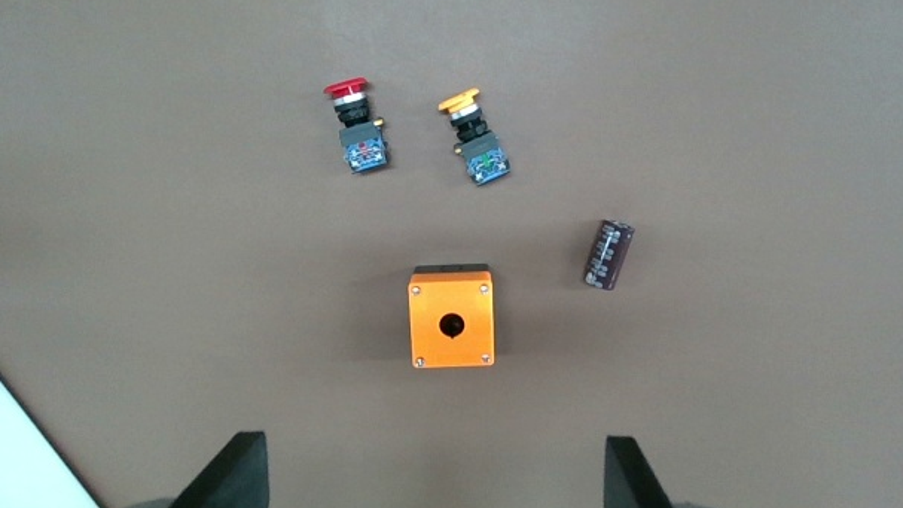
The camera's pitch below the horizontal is 76 degrees.
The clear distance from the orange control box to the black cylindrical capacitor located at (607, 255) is 91 mm.
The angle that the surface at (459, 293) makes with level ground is 3 degrees.
